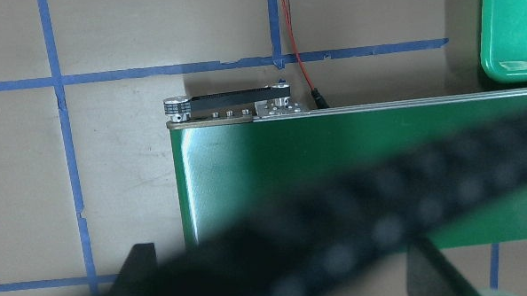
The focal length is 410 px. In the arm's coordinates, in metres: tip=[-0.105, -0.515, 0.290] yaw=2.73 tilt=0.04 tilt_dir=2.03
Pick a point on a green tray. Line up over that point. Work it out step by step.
Green tray: pixel (504, 14)
Where the gripper would land: (253, 131)
Error right in the image ≈ 0.271 m
Error up in the image ≈ 0.106 m
Image right, in the arm's axes = (cos(yaw), sin(yaw)) = (cos(2.73), sin(2.73)) = (-0.916, 0.400)
Image up, in the arm's axes = (-sin(yaw), cos(yaw)) = (-0.400, -0.916)
Move = error right · image right + error up · image up = 0.271 · (-0.916, 0.400) + 0.106 · (-0.400, -0.916) = (-0.291, 0.011) m
Goal = tip + move = (-0.105, -0.515) + (-0.291, 0.011) = (-0.396, -0.504) m
Distance to move = √((-0.291)² + 0.011²) = 0.291 m
Lined up to begin with (within 0.02 m)? 0.291 ≥ 0.02, so no
